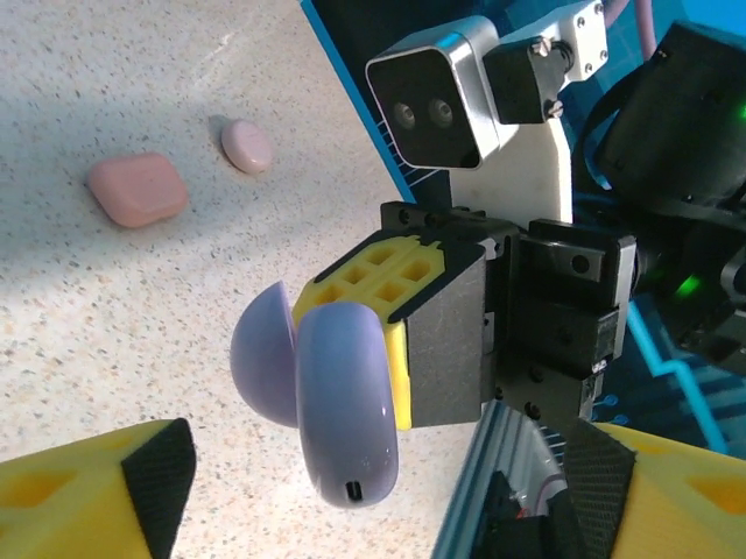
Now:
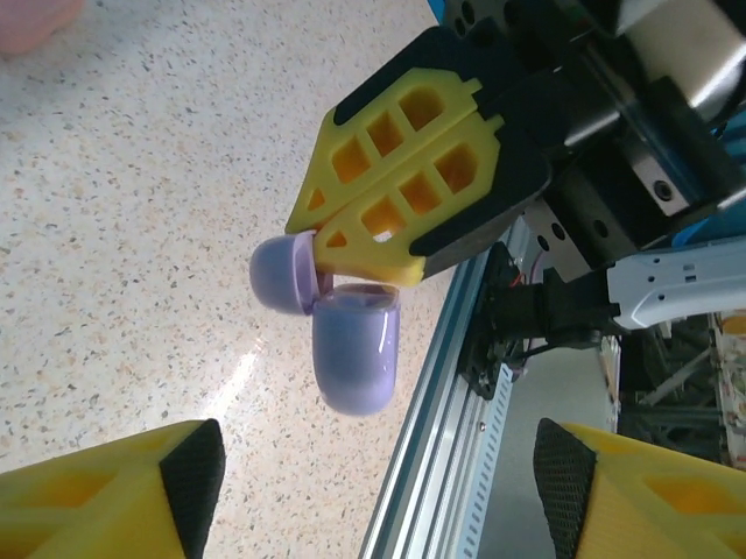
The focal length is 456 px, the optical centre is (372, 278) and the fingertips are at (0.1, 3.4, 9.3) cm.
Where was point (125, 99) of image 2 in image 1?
[191, 272]
